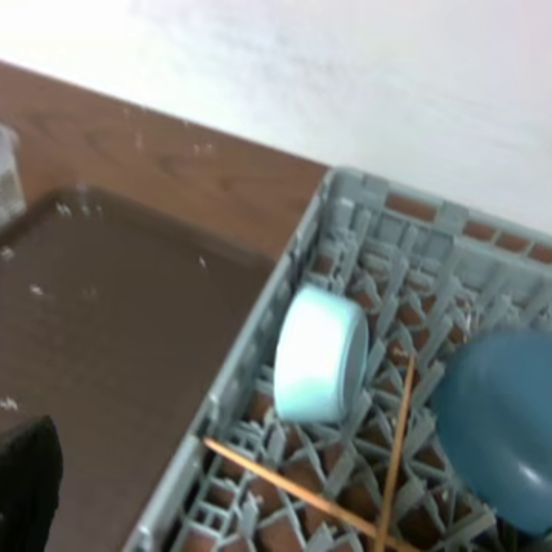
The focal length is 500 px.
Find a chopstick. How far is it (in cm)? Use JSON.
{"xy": [327, 506], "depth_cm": 37.7}
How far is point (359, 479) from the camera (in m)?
0.431
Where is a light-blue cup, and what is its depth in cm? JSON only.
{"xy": [324, 342], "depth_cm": 37.7}
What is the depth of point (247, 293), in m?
0.551
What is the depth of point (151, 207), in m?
0.608
